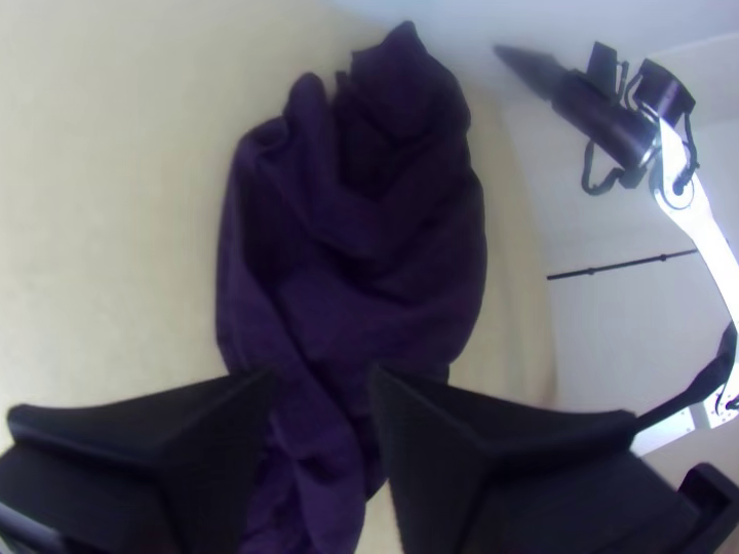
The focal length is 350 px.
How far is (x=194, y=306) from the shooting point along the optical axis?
0.192 meters

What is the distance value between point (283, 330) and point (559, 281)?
141.1 cm

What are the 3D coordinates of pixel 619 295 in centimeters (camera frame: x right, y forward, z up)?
(102.4, 117.5, -6.9)

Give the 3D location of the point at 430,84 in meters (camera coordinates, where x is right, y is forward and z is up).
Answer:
(0.069, 0.324, 0.197)

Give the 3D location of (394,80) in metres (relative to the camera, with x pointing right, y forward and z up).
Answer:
(0.030, 0.305, 0.189)

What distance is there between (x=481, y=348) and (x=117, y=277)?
1.320 feet

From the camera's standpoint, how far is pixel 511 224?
22.77 inches

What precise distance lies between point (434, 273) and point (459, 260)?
1.26 inches

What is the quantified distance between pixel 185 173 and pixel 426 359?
0.707 feet

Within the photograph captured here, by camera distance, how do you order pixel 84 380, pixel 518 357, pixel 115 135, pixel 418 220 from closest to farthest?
1. pixel 84 380
2. pixel 115 135
3. pixel 418 220
4. pixel 518 357

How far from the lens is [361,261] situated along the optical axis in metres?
0.240

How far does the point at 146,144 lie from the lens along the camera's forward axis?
180mm

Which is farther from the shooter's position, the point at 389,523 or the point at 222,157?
the point at 389,523

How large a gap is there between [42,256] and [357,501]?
250 mm

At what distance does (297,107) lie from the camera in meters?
0.227

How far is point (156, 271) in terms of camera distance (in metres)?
0.178

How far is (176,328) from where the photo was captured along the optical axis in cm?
18.2

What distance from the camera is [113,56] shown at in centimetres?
16.2

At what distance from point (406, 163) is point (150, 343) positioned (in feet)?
0.753

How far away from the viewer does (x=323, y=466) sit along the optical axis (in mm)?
205

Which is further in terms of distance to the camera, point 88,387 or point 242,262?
point 242,262

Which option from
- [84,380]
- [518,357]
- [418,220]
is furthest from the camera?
[518,357]
